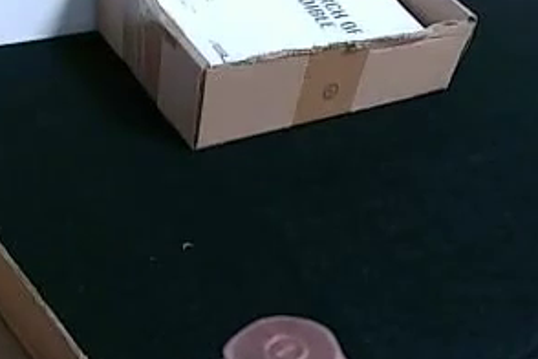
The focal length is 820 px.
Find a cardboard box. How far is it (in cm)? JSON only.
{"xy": [225, 101], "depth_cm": 40.4}
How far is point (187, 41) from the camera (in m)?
0.389
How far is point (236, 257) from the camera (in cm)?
38.2
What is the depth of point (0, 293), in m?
0.313
